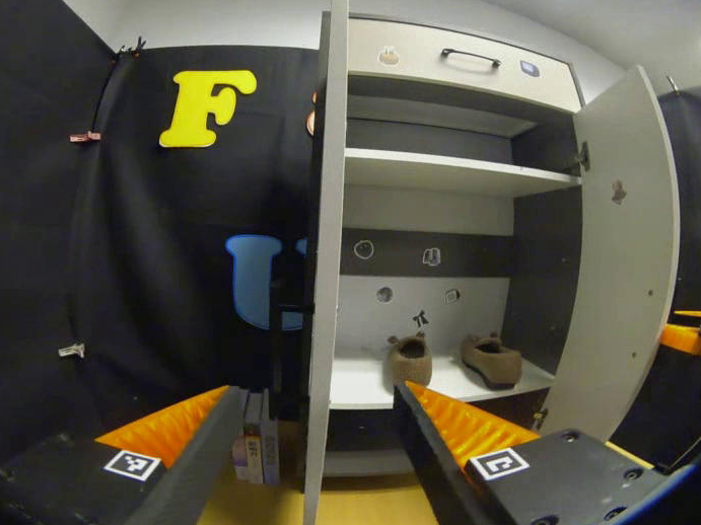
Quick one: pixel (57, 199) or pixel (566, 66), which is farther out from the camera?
pixel (57, 199)

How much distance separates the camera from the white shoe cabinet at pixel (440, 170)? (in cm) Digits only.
56.3

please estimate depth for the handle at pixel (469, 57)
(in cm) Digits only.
48.0

